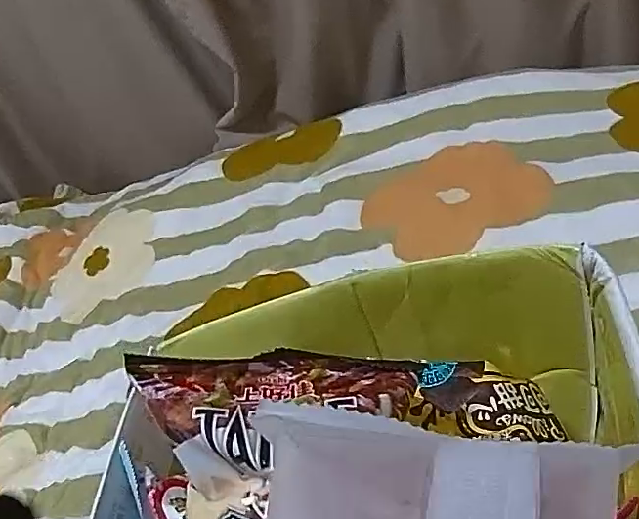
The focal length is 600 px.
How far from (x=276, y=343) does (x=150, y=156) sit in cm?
135.5

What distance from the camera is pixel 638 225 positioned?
26.50 inches

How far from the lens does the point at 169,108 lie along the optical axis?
1.451 meters

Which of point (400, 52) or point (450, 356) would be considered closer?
point (450, 356)

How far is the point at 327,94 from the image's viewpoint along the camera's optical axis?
4.372 feet

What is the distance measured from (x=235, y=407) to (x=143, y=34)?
132.1cm

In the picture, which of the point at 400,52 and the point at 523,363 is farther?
the point at 400,52

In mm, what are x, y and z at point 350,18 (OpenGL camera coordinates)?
(46, 529, -1228)

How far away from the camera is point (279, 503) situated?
10.3 cm

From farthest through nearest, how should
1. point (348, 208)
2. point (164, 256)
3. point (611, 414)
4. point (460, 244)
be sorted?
point (164, 256)
point (348, 208)
point (460, 244)
point (611, 414)

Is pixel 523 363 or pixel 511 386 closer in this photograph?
pixel 511 386

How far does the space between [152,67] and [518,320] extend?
51.37 inches

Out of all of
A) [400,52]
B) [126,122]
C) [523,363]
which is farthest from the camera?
[126,122]

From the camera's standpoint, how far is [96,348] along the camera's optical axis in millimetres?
962

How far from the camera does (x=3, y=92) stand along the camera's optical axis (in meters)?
1.488

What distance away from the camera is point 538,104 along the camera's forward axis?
3.166 ft

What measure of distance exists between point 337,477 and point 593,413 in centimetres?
24.0

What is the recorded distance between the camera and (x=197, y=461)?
7.72 inches

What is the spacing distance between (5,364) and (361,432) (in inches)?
46.84

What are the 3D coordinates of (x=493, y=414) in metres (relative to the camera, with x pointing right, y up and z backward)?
(0.074, -0.065, -0.241)

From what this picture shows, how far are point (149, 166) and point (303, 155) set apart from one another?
62.3 cm

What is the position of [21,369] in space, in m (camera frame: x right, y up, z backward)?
(-0.581, -0.176, -1.044)

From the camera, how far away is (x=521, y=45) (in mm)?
1180
